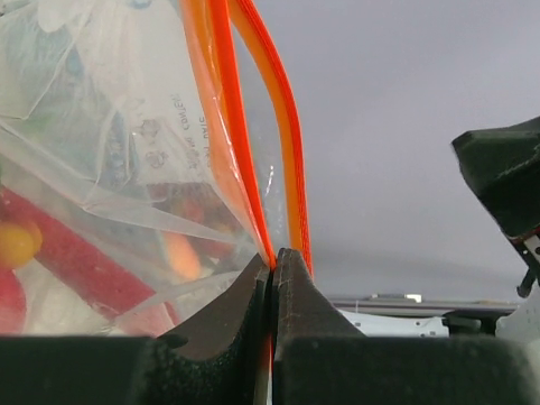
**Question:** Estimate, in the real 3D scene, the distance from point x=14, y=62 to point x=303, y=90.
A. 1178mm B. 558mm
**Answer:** B.

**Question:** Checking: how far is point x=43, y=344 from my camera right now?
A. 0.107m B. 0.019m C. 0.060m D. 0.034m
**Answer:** D.

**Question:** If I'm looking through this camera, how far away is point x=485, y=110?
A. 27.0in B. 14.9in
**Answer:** A.

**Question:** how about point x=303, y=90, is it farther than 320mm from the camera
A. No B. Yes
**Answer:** B.

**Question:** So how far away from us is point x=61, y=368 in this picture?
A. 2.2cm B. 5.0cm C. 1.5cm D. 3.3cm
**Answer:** D.

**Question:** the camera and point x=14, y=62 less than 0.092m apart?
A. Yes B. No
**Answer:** B.

